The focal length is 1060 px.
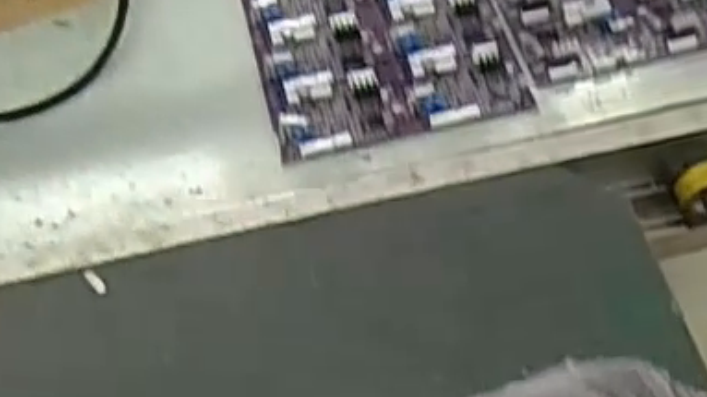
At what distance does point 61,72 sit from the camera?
0.803 m

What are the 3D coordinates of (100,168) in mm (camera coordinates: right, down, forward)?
(-178, -21, 753)

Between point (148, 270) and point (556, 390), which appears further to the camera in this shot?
point (148, 270)

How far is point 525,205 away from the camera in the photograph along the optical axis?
2.213 feet

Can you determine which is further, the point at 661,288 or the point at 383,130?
the point at 383,130

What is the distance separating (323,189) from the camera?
0.725 m

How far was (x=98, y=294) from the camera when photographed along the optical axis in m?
0.683

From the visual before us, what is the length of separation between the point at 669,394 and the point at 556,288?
27.5cm

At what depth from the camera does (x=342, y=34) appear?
804mm

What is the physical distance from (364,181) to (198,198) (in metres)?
0.114

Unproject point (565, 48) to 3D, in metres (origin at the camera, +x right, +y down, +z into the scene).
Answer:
(0.158, -0.111, 0.779)

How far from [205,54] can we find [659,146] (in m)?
0.346

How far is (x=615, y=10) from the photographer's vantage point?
2.633 feet

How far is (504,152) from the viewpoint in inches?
28.91

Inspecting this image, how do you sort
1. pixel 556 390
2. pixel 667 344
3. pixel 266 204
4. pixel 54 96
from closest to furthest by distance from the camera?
pixel 556 390 → pixel 667 344 → pixel 266 204 → pixel 54 96

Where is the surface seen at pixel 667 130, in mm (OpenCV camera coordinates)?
(230, -50, 766)

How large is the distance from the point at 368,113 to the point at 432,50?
0.248 feet

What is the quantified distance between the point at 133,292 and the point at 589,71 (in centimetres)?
36.0

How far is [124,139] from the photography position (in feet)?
2.516

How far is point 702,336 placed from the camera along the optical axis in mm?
731

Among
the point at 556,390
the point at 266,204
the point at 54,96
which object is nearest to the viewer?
the point at 556,390

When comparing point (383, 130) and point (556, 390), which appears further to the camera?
point (383, 130)

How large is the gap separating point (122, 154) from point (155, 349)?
165 millimetres
